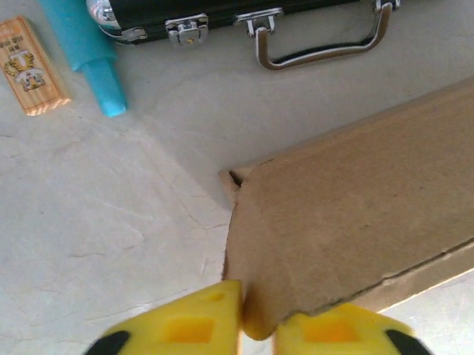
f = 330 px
quick one: gripper goes right, does it move toward the black case near (126, 2)? Write 1 for yes and 0 for no.
0
In the wrist camera image, does the black case near (126, 2) need to be moved right or left to be at the metal handle near (261, 24)?
right
Would the gripper's fingertips be short of the metal handle near (261, 24) after a 10 centimeters push forward? Write 1 for yes and 0 for no.
1
would the gripper's fingertips end up short of the black case near (126, 2) after going 5 centimeters forward? Write 1 for yes and 0 for no.
1
